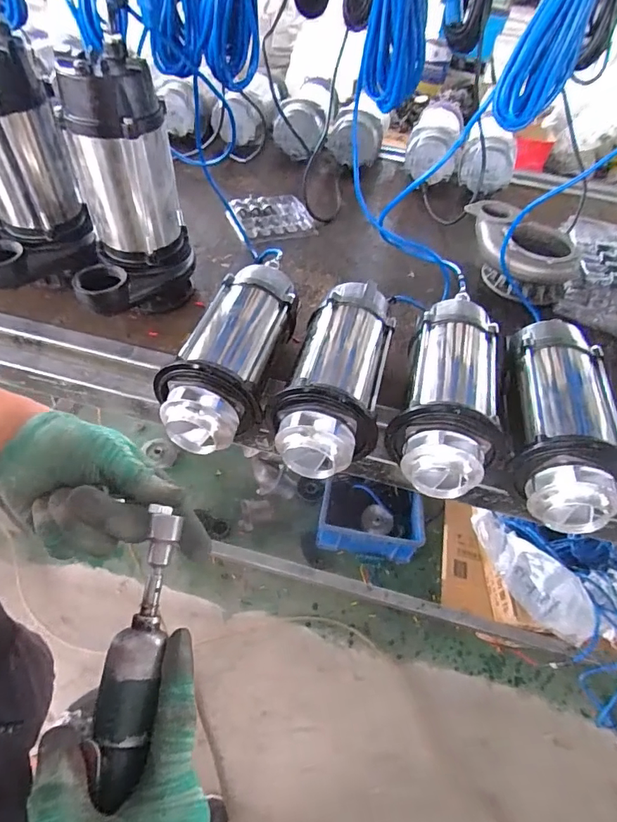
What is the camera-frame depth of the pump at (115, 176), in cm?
66.3
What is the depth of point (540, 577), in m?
0.989
